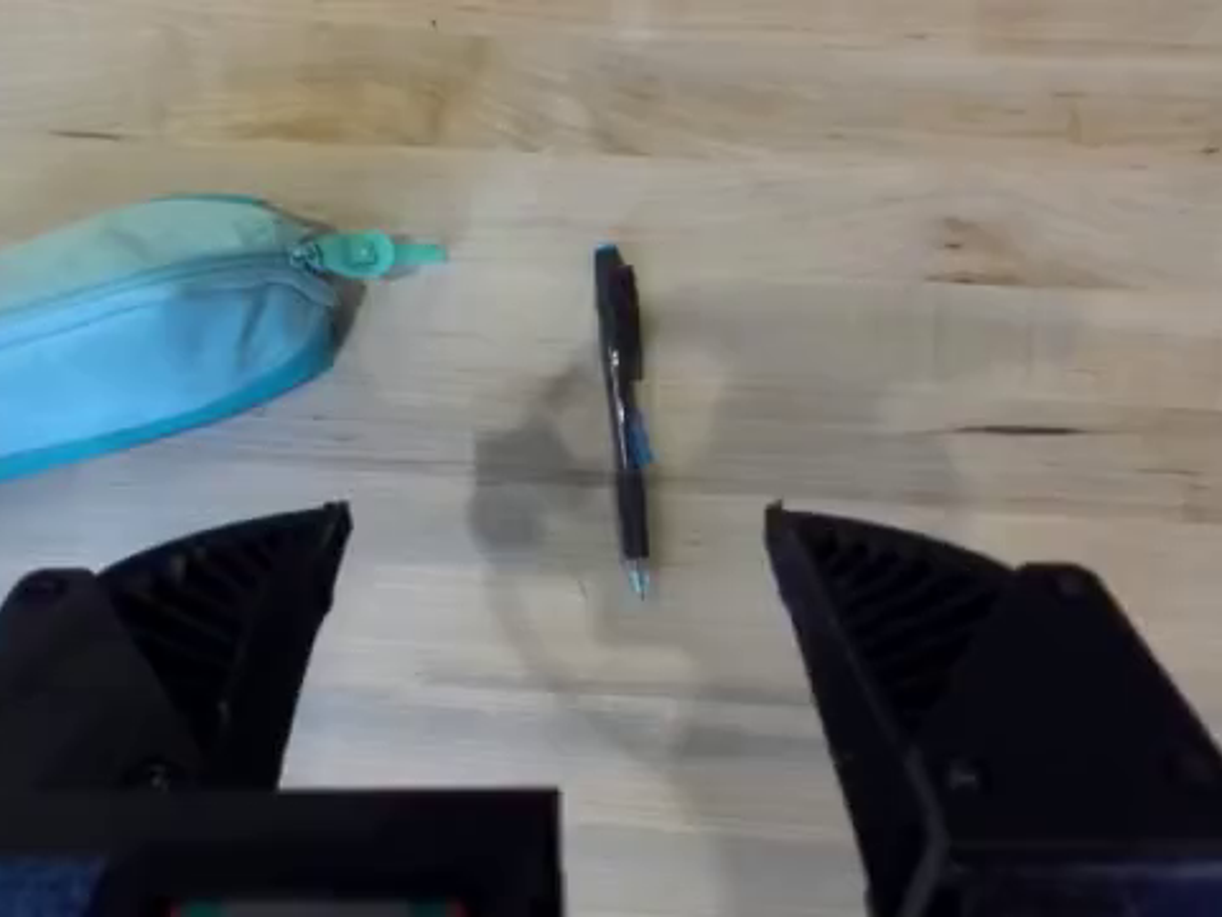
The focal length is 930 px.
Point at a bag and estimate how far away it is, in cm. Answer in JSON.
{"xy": [57, 345], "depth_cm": 31.4}
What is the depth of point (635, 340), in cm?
38.2
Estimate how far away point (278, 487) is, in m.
0.402
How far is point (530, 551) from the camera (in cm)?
39.8
